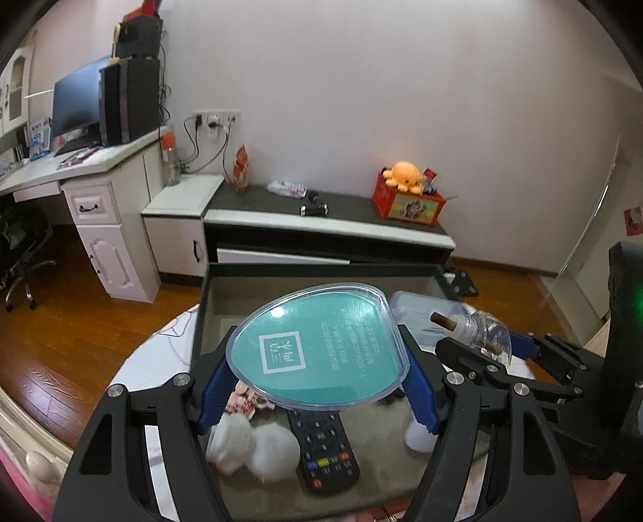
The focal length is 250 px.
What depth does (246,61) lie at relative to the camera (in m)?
0.81

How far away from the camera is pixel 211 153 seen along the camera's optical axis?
1097 millimetres

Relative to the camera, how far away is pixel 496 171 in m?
1.21

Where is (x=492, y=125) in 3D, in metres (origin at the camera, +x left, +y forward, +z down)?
(-1.051, 1.009, -0.820)

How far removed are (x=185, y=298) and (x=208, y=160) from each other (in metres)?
0.71

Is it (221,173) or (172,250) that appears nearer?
(172,250)

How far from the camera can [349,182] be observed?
127.2 cm

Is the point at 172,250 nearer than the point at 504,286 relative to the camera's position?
Yes

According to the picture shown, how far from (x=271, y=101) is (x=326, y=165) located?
0.43 metres

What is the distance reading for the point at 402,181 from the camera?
1068mm

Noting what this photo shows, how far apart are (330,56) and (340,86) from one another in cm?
16.3

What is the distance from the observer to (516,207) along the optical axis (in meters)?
1.38

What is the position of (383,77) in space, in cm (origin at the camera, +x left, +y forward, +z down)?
(-32.5, 89.6, -88.6)

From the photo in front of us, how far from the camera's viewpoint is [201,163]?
112.2 cm

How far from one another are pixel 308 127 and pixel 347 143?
210mm

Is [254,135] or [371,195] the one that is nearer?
[254,135]

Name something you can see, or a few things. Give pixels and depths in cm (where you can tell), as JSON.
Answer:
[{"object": "chair", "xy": [23, 248]}, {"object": "monitor", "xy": [76, 103]}, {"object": "teal insert", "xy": [322, 341], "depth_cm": 9.2}, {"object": "dark-rimmed tray", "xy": [322, 267], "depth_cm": 27.0}, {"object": "black remote", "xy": [322, 449], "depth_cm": 15.9}]

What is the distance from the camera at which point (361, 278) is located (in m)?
0.29
